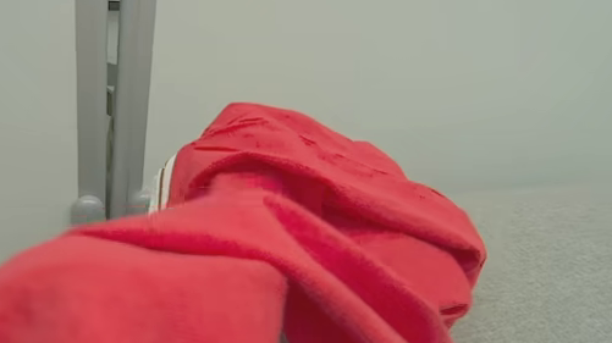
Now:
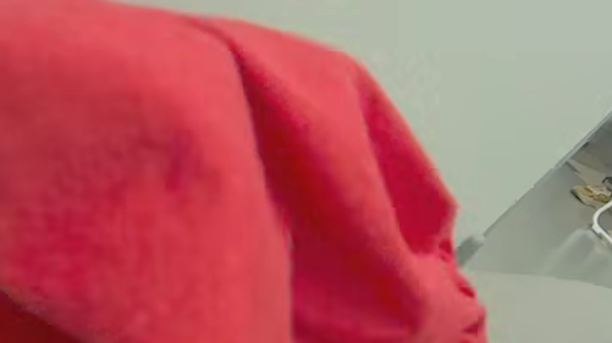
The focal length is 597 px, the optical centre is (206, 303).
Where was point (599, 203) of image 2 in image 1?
out of view
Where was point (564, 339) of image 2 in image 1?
out of view
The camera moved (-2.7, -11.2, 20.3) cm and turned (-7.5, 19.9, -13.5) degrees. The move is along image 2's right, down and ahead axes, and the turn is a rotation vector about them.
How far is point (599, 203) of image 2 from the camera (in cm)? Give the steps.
Match in image 1: out of view, so can't triangulate
Depth by eye ≈ 283.7 cm
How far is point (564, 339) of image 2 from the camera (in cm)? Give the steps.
Match in image 1: out of view, so can't triangulate
Depth by eye ≈ 46.9 cm
